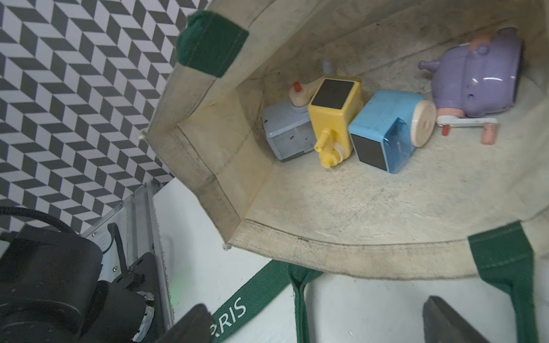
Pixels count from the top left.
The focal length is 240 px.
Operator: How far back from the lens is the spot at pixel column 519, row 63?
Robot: 202 millimetres from the camera.
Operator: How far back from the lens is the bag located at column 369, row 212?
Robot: 237 millimetres from the camera.
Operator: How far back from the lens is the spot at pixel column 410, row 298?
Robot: 186 millimetres from the camera.
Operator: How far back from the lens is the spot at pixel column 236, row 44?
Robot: 167 millimetres from the camera.
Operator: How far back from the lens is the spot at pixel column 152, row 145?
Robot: 197 millimetres from the camera.
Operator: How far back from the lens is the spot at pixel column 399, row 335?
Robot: 177 millimetres from the camera.
